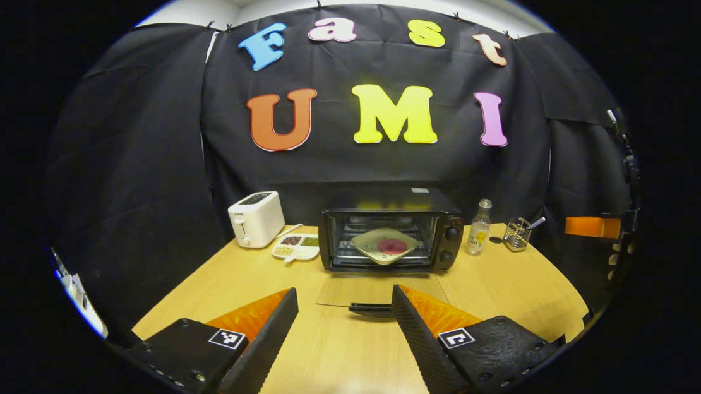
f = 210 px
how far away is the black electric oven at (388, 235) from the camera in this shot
52.9 centimetres
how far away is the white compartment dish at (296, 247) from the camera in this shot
57.0 centimetres
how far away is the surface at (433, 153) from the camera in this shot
75.1 centimetres
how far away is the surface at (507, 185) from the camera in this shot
73.7 centimetres
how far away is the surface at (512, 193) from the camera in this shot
74.1 centimetres
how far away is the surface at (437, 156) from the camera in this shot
75.0 centimetres
